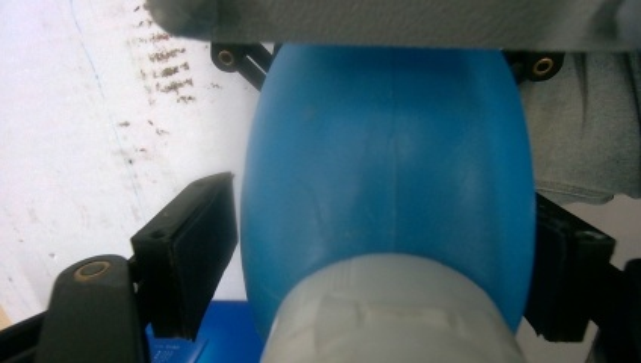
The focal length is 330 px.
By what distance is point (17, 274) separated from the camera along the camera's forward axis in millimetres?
340

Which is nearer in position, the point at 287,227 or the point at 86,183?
the point at 287,227

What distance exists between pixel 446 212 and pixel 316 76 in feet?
0.120

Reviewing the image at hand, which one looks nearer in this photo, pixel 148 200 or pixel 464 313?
pixel 464 313

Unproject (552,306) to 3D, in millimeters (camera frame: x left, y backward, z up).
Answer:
(-53, -74, -28)

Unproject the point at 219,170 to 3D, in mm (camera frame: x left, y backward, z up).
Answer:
(83, -270, 10)

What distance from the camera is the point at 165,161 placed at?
10.71 inches

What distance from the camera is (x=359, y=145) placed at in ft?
0.204

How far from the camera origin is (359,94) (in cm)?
6.2

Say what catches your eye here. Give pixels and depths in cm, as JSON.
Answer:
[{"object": "bottle", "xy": [386, 165], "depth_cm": 6.2}]

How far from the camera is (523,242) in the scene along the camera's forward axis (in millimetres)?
66

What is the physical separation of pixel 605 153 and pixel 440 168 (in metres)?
0.376

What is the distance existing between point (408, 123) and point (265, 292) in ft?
0.152

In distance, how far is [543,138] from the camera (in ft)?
1.124

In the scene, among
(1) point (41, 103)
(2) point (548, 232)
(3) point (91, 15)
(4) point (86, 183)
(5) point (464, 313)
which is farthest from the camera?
(4) point (86, 183)

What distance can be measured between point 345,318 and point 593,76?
0.409 metres

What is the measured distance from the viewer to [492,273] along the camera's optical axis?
6.6 centimetres

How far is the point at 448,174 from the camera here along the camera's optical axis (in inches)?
2.43
